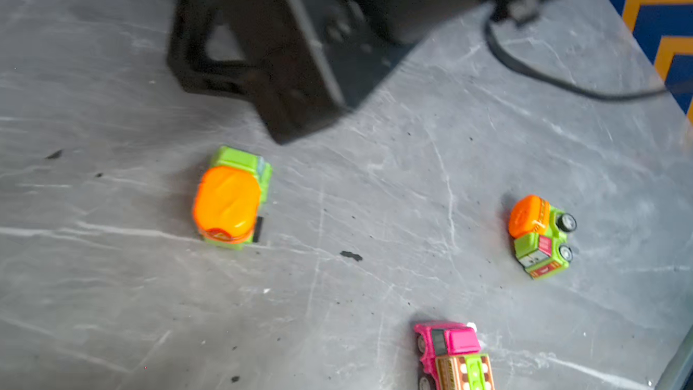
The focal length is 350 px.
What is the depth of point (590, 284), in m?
0.28
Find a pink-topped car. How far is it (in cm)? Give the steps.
Pixel: (454, 378)
Opposite edges: (419, 374), (491, 370)
Apparent span = sqrt((491 - 419)**2 + (374 - 370)**2) = 72 px
Real span ~ 3.8 cm
Depth = focal length * real span / apparent span = 350 * 3.8 / 72 = 18.5 cm
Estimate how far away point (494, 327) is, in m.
0.23
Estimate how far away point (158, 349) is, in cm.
15.5
